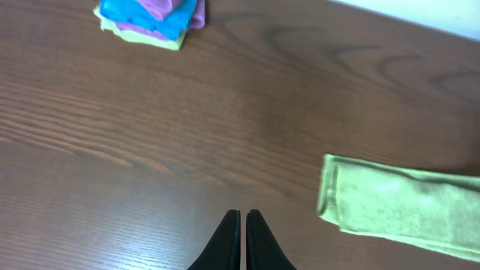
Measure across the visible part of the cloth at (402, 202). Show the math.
True size: about 11.3 cm
Endpoints: (397, 240), (408, 168)
Size in pixels = sqrt((408 - 397)^2 + (240 - 168)^2) = 73 px
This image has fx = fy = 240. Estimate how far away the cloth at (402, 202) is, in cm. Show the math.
Depth = focal length * true size / size in pixels = 240 * 11.3 / 73 = 37.2 cm
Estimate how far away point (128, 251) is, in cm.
32.0
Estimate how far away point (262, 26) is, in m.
0.407
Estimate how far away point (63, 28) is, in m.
0.365
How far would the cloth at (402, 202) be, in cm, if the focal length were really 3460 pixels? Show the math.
Depth = focal length * true size / size in pixels = 3460 * 11.3 / 73 = 535.6 cm
